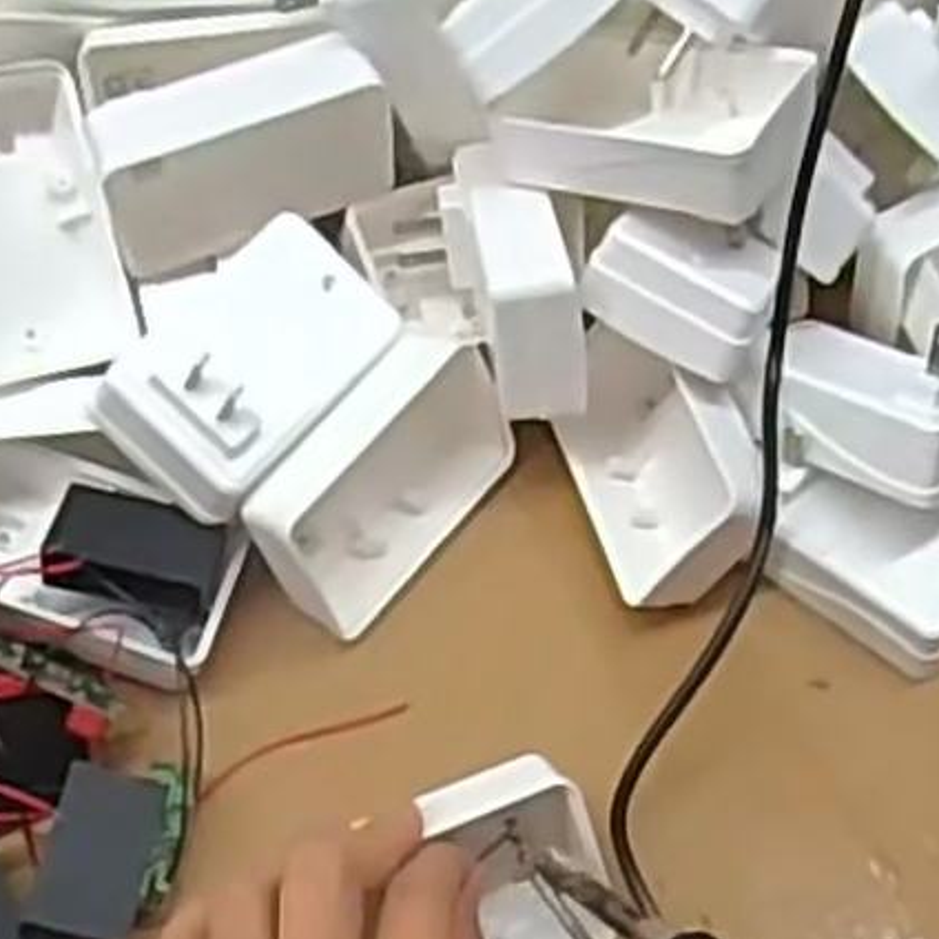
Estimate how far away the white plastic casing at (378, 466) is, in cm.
51.4
